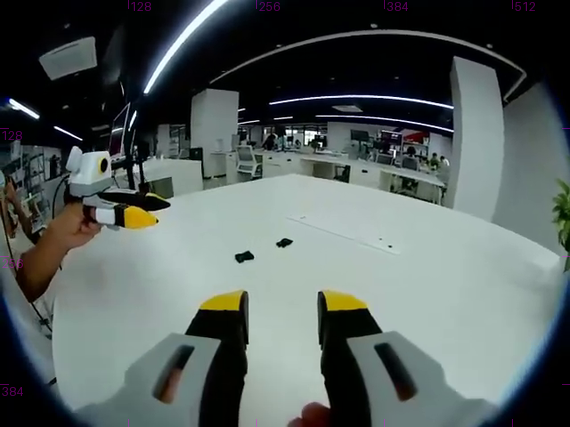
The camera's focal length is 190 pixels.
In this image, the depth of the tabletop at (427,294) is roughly 21.9 centimeters.
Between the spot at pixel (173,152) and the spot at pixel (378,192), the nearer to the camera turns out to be the spot at pixel (378,192).
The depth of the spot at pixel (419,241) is 37.2 centimeters.
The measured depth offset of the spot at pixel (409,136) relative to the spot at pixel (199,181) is 208.1 centimeters.
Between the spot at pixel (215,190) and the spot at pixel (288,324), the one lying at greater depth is the spot at pixel (215,190).
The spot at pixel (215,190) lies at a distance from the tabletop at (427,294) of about 75.5 centimeters.
